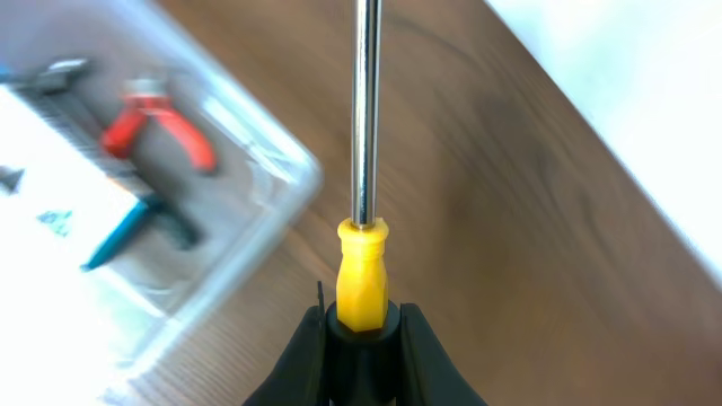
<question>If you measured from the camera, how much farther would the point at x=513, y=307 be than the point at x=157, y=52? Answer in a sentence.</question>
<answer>Depth-wise, the point at x=513, y=307 exceeds the point at x=157, y=52 by 0.079m.</answer>
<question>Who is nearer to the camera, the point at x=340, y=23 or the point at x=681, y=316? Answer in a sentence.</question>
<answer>Of the point at x=340, y=23 and the point at x=681, y=316, the one in front from the camera's view is the point at x=340, y=23.</answer>
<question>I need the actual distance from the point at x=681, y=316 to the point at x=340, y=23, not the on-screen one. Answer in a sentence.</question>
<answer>The straight-line distance between the point at x=681, y=316 and the point at x=340, y=23 is 0.548m.</answer>
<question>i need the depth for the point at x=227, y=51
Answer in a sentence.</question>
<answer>Seen from the camera, the point at x=227, y=51 lies at a depth of 0.338m.</answer>
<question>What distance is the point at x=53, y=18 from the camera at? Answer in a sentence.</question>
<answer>The image puts the point at x=53, y=18 at a depth of 0.303m.</answer>
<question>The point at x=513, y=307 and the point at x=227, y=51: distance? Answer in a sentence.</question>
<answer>The point at x=513, y=307 and the point at x=227, y=51 sit about 0.393m from each other.</answer>
